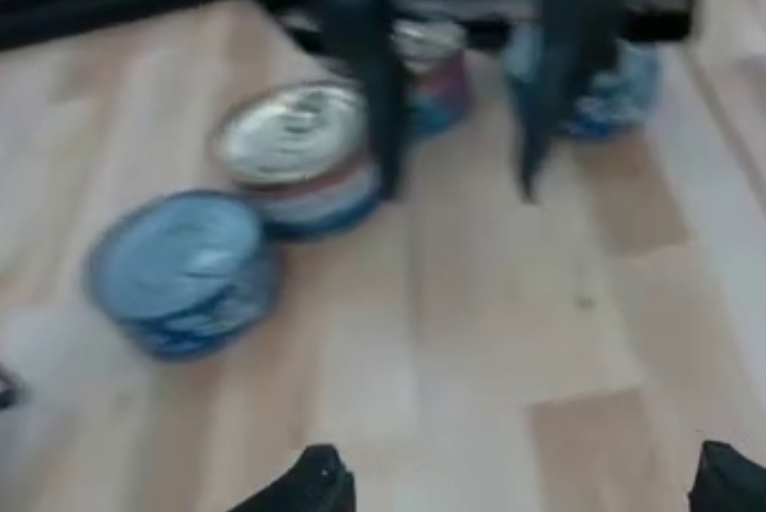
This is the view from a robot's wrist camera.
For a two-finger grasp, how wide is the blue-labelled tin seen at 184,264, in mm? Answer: Something like 77 mm.
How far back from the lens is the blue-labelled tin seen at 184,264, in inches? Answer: Somewhere near 13.1 in.
